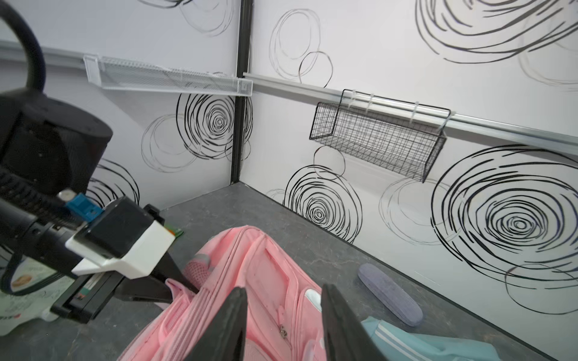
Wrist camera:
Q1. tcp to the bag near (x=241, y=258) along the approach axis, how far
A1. The bag near (x=241, y=258): 5.3 in.

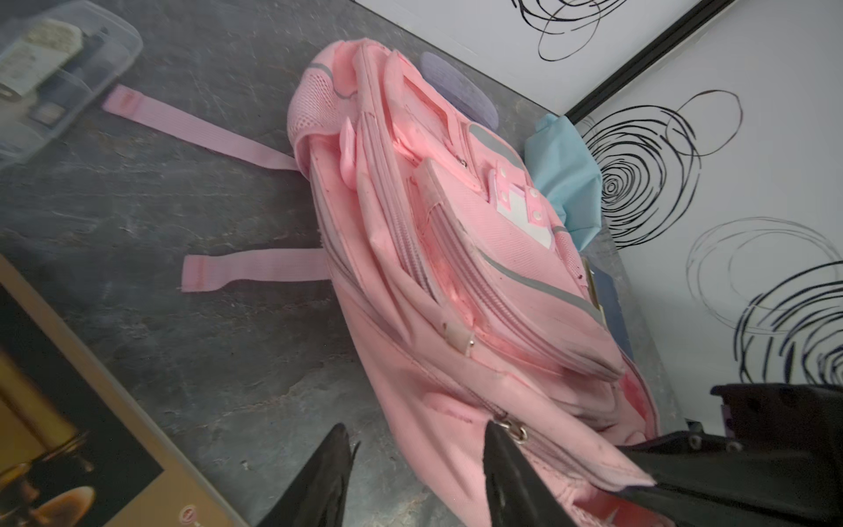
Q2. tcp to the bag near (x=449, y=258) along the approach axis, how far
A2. The bag near (x=449, y=258): 2.9 in.

